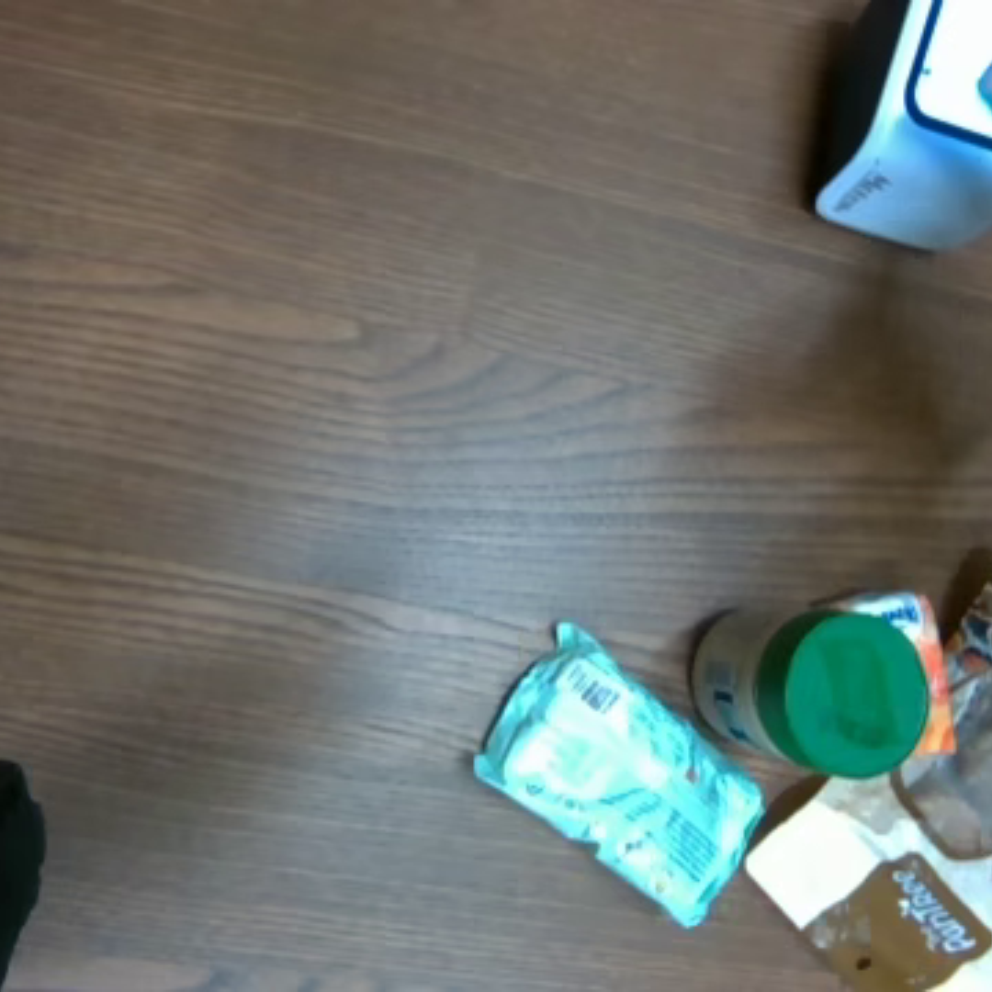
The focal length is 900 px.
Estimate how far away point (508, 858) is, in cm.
40.1
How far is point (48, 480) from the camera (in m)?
0.378
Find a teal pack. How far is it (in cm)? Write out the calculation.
Pixel: (593, 756)
Edge pixels: (514, 692), (742, 856)
Apparent span = sqrt((742 - 514)**2 + (856 - 692)**2) = 281 px
Physical span ~ 12.2 cm
Distance = focal length * physical span / apparent span = 900 * 12.2 / 281 = 39.1 cm
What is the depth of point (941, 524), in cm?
46.7
